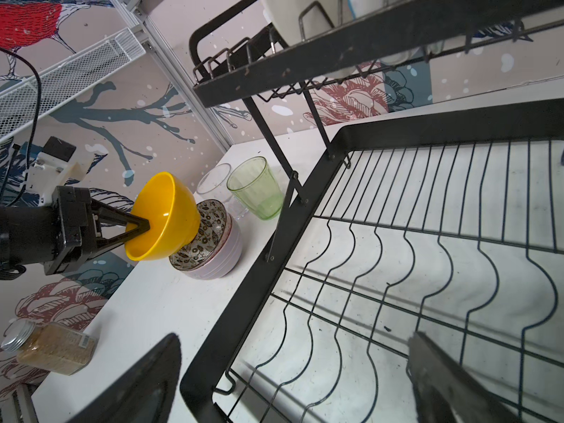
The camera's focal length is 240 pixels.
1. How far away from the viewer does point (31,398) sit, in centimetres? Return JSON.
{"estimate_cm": 47.2}
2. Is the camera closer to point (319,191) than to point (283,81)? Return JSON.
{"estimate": false}
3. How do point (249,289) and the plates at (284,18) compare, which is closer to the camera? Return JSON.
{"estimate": "plates at (284,18)"}
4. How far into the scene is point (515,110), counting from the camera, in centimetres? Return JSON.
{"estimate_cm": 25.6}
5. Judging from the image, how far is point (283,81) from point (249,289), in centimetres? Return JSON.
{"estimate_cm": 22.0}
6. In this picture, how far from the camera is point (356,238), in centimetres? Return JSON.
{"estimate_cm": 29.9}
